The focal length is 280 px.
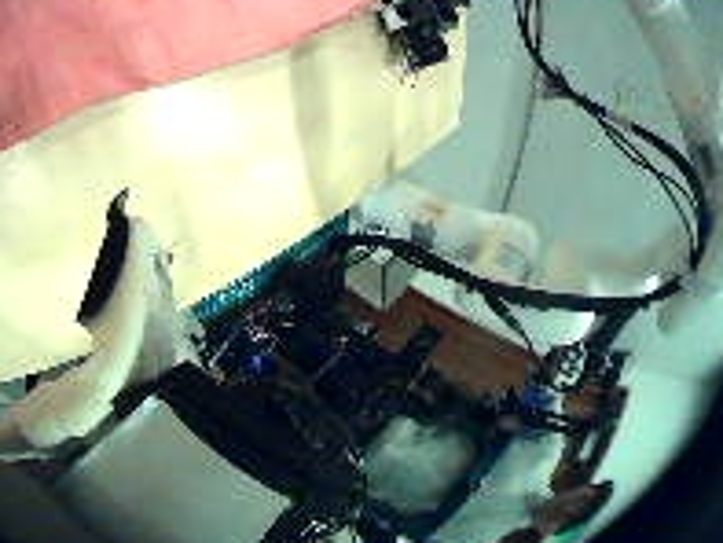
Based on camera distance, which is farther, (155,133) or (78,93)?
(155,133)

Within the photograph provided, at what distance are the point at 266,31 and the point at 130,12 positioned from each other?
0.113 m

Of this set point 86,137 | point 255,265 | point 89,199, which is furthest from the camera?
point 255,265

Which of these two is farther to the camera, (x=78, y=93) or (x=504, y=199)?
(x=504, y=199)

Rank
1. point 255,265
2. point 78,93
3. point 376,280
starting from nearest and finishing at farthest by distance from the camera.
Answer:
point 78,93 < point 255,265 < point 376,280

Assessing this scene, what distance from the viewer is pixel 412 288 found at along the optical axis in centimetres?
182.3

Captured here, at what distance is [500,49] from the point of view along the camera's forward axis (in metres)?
0.775

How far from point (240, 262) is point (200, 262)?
54 mm

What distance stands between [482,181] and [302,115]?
3.830 feet

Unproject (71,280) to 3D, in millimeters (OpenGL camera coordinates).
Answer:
(-242, -44, -177)

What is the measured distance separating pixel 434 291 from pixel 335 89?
5.288ft

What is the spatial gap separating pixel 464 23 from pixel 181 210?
0.705m

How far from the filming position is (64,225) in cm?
14.6

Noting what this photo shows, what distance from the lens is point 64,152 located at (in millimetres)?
114

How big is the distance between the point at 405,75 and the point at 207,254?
0.398 meters

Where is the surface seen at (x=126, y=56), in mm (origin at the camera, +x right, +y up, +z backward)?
(-147, 117, -95)

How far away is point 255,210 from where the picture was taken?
0.293m

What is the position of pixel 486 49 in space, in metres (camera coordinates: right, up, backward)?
(0.535, 0.747, -0.799)

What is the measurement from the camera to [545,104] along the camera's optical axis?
0.844m

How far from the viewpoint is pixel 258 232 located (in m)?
0.318

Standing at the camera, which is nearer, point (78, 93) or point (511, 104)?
point (78, 93)

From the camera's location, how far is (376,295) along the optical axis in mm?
1551

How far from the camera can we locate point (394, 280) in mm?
1489
